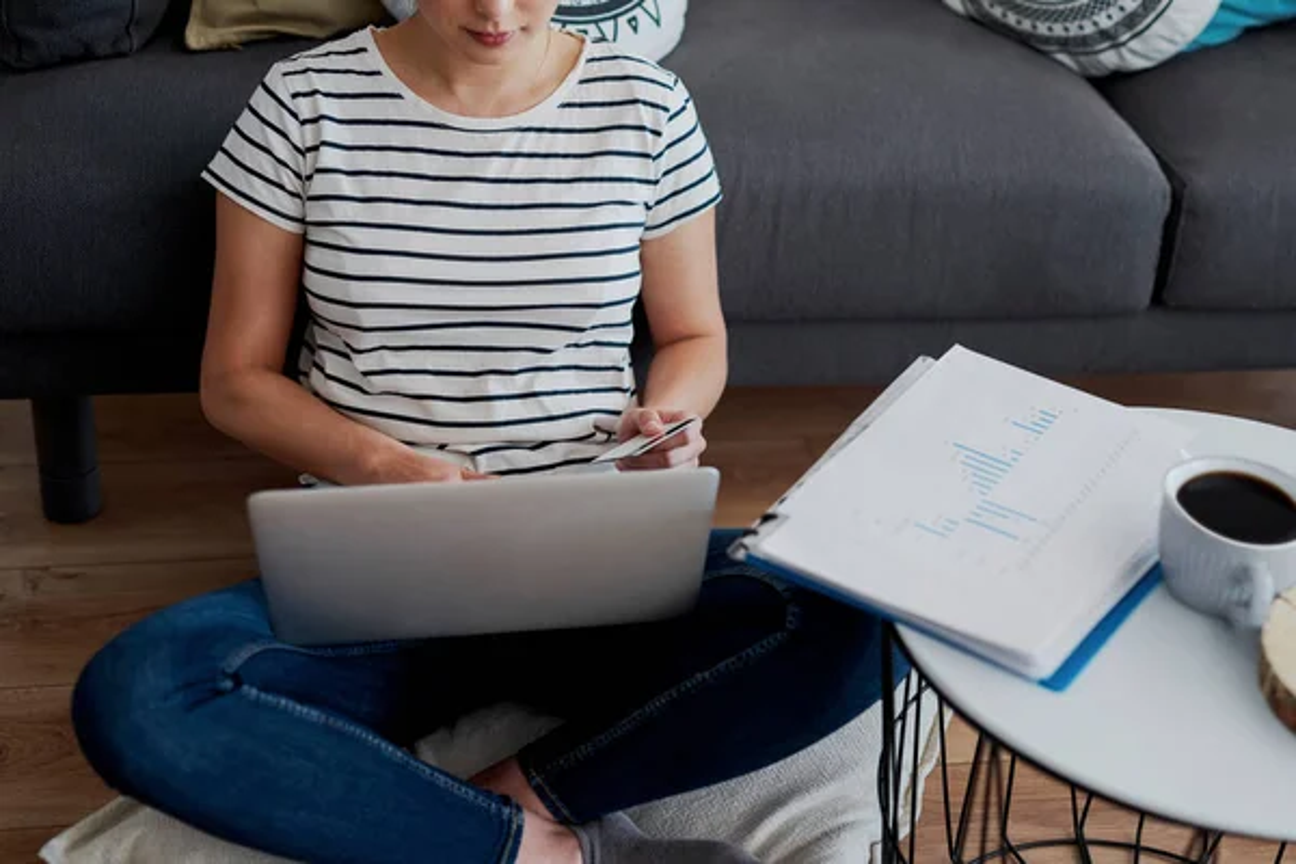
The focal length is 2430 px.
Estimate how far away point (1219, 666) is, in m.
1.653
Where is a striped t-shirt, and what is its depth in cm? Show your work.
Position in the image: (471, 243)
Edge pixels: (217, 156), (636, 299)
Apparent size = √((636 − 217)² + (299 − 156)²) = 443 px
Real size ≈ 36.6 cm
Distance from the camera = focal length × real size ÷ apparent size = 2430 × 36.6 ÷ 443 = 200.8 cm
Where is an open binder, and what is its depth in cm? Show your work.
Position in the image: (983, 515)
Edge pixels: (767, 515), (1156, 515)
Apparent size = 1156 − 767 = 389 px
Real size ≈ 27.6 cm
Distance from the camera = focal length × real size ÷ apparent size = 2430 × 27.6 ÷ 389 = 172.4 cm
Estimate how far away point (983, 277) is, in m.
2.320
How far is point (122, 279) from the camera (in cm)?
221.6
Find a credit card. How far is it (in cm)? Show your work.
Position in the image: (644, 441)
Edge pixels: (595, 463), (696, 420)
Apparent size = √((696 − 595)² + (463 − 420)²) = 110 px
Real size ≈ 8.5 cm
Distance from the camera = focal length × real size ÷ apparent size = 2430 × 8.5 ÷ 110 = 187.8 cm
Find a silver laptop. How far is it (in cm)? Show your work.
Position in the image: (482, 556)
Edge pixels: (262, 569), (707, 538)
Apparent size = √((707 − 262)² + (569 − 538)²) = 446 px
Real size ≈ 32.4 cm
Distance from the camera = focal length × real size ÷ apparent size = 2430 × 32.4 ÷ 446 = 176.5 cm
